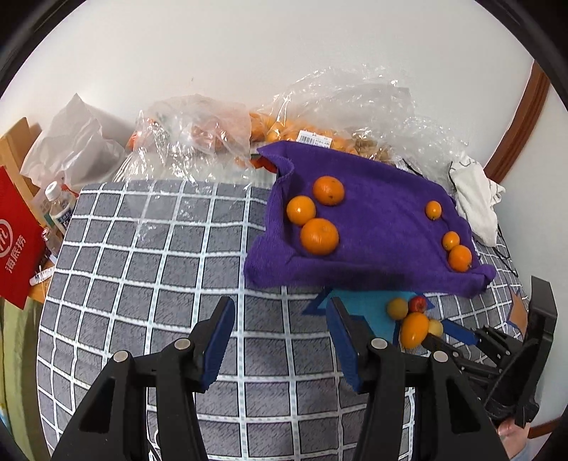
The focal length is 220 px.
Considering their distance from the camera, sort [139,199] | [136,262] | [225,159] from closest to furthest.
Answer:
[136,262], [139,199], [225,159]

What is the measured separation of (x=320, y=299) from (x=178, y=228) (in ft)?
0.55

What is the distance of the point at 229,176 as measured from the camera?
0.27 m

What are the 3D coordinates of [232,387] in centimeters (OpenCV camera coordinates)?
(-3.9, 11.5, 14.8)

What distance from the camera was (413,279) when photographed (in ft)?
0.68

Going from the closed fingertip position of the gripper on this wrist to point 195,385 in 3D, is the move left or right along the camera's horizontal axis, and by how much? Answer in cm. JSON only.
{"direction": "left", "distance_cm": 3.0}

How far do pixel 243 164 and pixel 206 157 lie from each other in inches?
2.03

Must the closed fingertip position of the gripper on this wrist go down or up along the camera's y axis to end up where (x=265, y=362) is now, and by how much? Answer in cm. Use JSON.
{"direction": "down", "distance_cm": 6.3}

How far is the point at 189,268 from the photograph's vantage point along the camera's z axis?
202 millimetres

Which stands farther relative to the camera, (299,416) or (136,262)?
(136,262)

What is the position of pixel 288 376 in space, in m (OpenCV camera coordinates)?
(0.006, 0.109, 0.159)

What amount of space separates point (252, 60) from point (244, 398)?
487 millimetres

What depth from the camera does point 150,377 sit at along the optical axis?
0.201ft

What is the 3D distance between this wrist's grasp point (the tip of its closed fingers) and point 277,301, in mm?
71

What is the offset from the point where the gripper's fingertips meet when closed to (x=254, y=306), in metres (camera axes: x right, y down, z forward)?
(-0.023, 0.019, 0.059)

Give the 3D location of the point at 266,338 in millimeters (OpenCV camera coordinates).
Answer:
(-12, 79, 175)

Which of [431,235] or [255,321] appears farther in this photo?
[431,235]

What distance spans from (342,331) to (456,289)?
0.26 m

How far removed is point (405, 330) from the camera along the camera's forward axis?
0.604 ft

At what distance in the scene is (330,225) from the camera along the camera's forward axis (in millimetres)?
221

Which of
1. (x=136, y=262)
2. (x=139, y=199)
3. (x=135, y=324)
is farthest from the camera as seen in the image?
(x=139, y=199)

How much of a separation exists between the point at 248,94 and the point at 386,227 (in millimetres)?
345

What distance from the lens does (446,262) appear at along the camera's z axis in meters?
0.26

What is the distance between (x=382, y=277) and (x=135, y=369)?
0.21 metres

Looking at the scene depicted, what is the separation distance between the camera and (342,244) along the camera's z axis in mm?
245

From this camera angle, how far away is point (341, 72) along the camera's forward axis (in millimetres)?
286
